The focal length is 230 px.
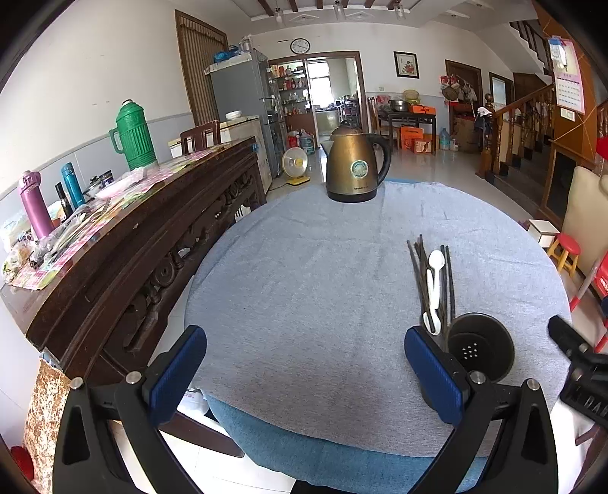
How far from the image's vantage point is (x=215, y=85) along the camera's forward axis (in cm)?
218.5

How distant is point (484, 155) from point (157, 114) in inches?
152.32

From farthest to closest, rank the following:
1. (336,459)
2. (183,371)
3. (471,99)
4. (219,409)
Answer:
(471,99)
(219,409)
(336,459)
(183,371)

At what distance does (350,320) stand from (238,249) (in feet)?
1.004

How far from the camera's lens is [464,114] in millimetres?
3310

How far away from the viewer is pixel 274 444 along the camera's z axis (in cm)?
19.7

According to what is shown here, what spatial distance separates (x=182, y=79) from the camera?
1.599m

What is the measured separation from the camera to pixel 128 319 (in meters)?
0.277

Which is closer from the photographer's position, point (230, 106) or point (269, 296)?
point (269, 296)

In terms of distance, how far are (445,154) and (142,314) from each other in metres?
4.587

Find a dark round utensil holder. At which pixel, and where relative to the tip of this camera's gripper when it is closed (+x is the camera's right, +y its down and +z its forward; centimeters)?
(480,351), offset (19.5, 6.5, 5.7)

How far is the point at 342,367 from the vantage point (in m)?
0.259

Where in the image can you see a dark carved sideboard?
(144,235)

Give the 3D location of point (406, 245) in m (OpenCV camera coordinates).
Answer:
(0.204, -0.031, 0.430)

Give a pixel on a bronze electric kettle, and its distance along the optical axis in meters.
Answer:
[355,167], 0.614 meters

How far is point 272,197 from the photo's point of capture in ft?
7.917

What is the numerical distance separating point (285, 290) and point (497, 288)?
1.231 feet

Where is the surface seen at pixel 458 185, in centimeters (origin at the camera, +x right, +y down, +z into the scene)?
(180.6, -87.5, 217.6)

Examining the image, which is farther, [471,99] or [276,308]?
[471,99]

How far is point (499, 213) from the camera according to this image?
48.3 centimetres
